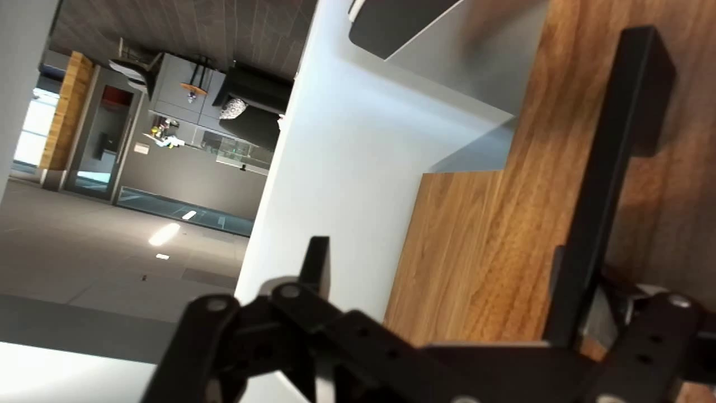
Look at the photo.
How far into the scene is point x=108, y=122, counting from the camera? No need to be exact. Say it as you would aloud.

Six hundred four centimetres.

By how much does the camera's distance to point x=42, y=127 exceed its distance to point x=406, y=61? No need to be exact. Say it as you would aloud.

Five hundred twenty-seven centimetres.

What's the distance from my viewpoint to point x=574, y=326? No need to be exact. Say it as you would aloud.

Fourteen centimetres.

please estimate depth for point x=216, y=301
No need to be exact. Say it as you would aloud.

Eleven centimetres.

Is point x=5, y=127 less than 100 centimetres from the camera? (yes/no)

No.

